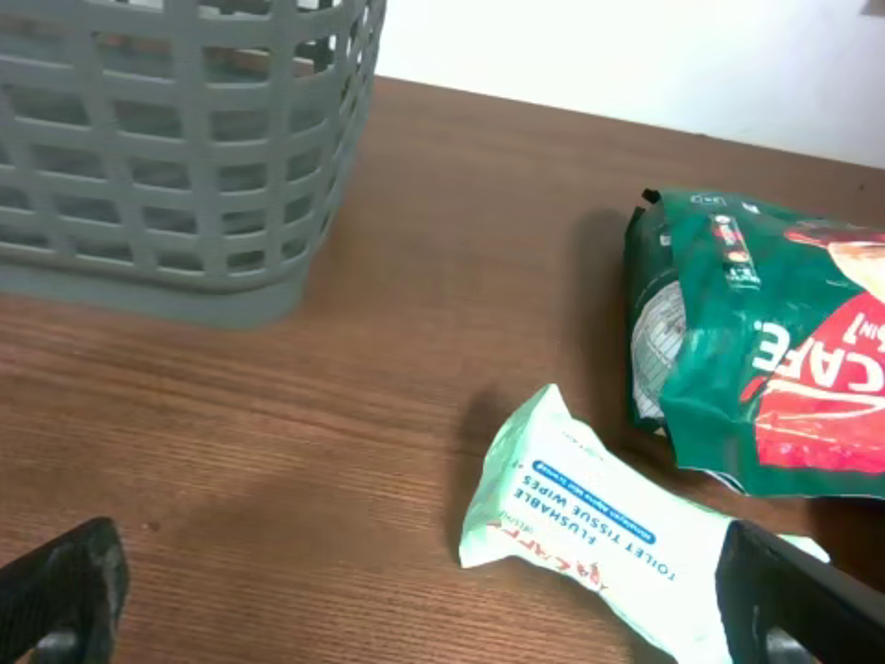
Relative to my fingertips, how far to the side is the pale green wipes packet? Roughly 6.2 cm to the right for the pale green wipes packet.
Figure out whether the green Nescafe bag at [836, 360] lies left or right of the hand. For the green Nescafe bag, it's right.
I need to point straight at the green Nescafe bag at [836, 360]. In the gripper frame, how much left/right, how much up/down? In the end effector's frame, pointing the fingers straight at the green Nescafe bag at [836, 360] calls for a shift of 17.4 cm to the right and 4.5 cm down.
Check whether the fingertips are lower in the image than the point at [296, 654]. No.
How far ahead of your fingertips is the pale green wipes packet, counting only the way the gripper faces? Looks like 9.8 cm.
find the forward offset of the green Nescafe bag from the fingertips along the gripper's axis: Approx. 15.2 cm.
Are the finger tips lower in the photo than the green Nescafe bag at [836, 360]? Yes.
